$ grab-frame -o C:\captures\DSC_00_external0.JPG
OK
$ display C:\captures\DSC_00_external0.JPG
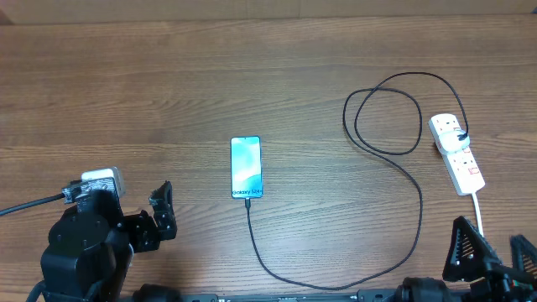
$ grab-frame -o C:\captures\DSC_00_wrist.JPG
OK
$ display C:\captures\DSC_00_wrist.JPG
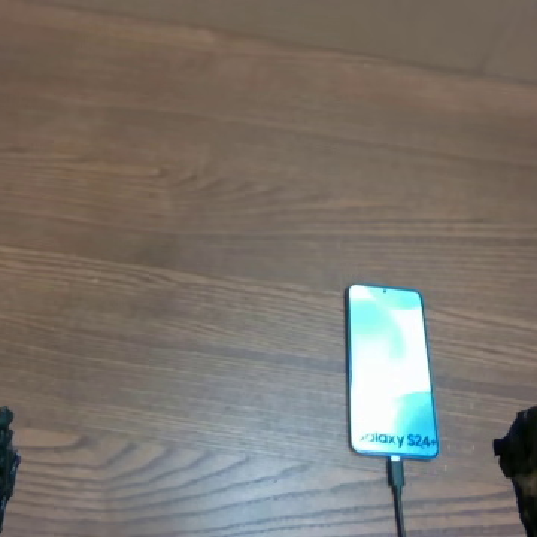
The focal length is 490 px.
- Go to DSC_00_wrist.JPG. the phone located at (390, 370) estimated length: 15 cm
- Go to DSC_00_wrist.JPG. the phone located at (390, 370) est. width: 8 cm
